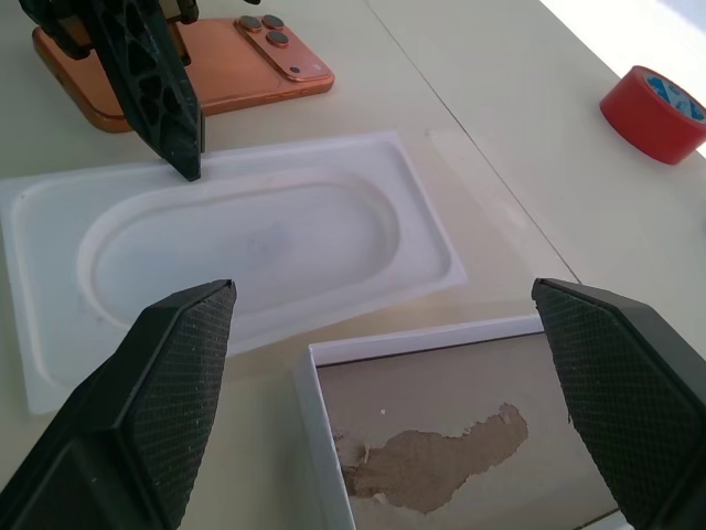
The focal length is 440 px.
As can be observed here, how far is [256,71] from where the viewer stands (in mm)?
294

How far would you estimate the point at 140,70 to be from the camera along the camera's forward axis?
169 mm

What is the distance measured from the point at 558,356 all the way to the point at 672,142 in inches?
19.75

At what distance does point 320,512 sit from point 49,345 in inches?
4.52

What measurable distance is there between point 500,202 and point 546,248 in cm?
4.8

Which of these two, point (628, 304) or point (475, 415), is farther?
point (475, 415)

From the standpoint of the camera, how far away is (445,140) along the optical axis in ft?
1.153

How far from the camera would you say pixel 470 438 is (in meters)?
0.199

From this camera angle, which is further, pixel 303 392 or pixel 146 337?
pixel 303 392

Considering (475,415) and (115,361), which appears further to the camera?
(475,415)

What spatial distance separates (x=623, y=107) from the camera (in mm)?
470

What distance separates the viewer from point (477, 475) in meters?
0.189

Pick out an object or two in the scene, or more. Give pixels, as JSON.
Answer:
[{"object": "orange phone", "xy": [211, 77]}]

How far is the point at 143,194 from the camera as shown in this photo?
7.58 inches

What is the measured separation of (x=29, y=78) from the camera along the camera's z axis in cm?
24.4

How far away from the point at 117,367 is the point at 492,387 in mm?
196

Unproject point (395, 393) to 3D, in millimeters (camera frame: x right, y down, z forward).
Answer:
(22, 59, 198)

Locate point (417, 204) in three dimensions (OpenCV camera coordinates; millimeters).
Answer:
(41, -35, 255)
